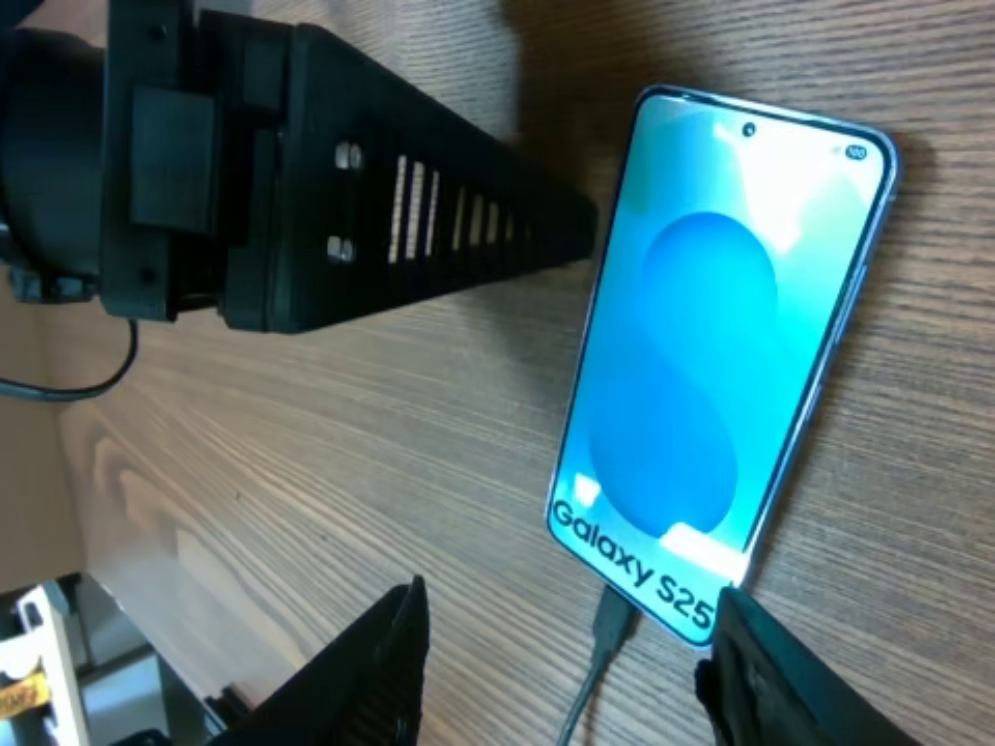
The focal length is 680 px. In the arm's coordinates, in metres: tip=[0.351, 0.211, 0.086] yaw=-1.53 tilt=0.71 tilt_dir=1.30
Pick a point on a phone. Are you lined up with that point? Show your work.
Phone: pixel (757, 183)
Going straight down, the gripper lands at: (820, 441)
Offset right in the image ≈ -0.017 m
Offset up in the image ≈ 0.063 m
Image right, in the arm's axes = (cos(yaw), sin(yaw)) = (cos(-1.53), sin(-1.53)) = (0.041, -0.999)
Image up, in the arm's axes = (-sin(yaw), cos(yaw)) = (0.999, 0.041)
Move = offset right · image right + offset up · image up = -0.017 · (0.041, -0.999) + 0.063 · (0.999, 0.041) = (0.062, 0.020) m
Goal = tip + move = (0.351, 0.211) + (0.062, 0.020) = (0.413, 0.231) m
Length of the move = √(0.062² + 0.020²) = 0.065 m
Lined up (within 0.02 m)? 0.065 ≥ 0.02, so no
